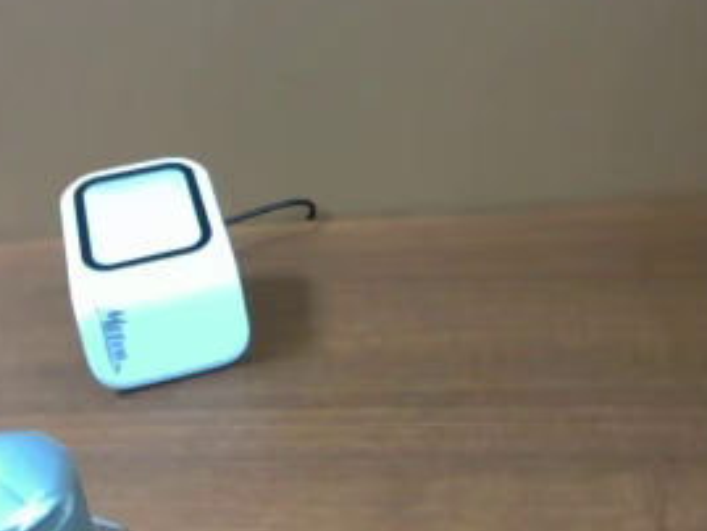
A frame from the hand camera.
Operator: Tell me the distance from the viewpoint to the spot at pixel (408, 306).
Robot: 20.4 in
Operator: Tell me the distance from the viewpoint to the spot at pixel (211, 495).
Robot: 15.2 in
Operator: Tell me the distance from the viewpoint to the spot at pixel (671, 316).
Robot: 18.7 in
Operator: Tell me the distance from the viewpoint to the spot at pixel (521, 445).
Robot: 15.5 in
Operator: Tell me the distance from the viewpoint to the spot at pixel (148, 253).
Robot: 18.4 in
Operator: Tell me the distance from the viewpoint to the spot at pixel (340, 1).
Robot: 22.4 in
